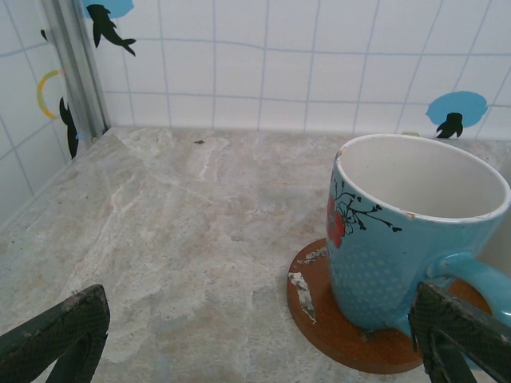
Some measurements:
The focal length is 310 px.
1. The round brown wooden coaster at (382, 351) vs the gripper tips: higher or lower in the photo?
lower
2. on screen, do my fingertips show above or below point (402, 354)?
above
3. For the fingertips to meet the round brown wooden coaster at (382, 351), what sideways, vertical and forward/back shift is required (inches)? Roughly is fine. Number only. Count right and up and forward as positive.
3, -4, 2
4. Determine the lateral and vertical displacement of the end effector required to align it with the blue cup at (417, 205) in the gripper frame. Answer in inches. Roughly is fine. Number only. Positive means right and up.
4, -1
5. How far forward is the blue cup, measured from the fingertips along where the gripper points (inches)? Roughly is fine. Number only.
4
